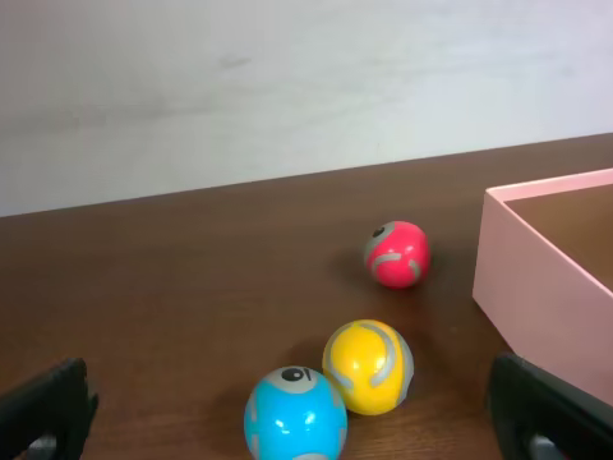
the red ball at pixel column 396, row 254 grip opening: 0.05 m.
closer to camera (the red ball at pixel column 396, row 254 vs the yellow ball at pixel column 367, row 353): The yellow ball.
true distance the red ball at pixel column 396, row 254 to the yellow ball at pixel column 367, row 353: 0.12 m.
